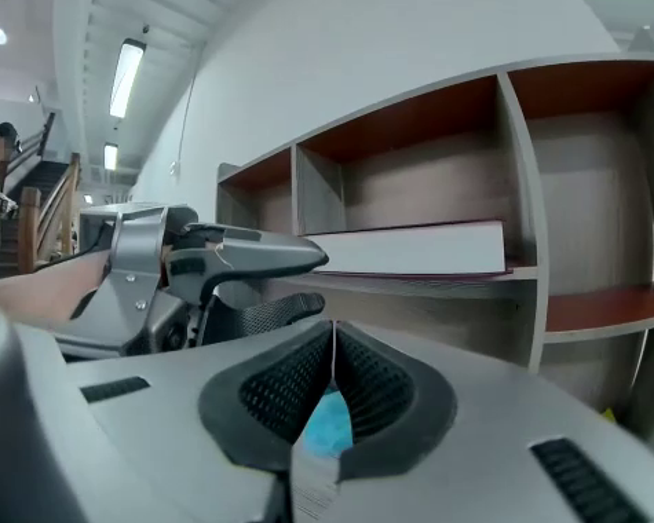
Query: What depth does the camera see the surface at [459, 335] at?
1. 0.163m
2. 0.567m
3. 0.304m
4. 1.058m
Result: 3
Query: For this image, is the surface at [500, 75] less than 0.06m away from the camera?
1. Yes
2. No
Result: 2
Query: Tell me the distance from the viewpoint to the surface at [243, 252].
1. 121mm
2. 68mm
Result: 1
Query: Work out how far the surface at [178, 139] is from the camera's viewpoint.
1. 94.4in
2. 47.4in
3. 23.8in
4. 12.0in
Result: 2
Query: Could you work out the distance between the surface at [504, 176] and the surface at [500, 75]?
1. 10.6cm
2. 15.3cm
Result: 2
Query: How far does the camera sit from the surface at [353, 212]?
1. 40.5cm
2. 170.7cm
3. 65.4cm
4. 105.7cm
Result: 1
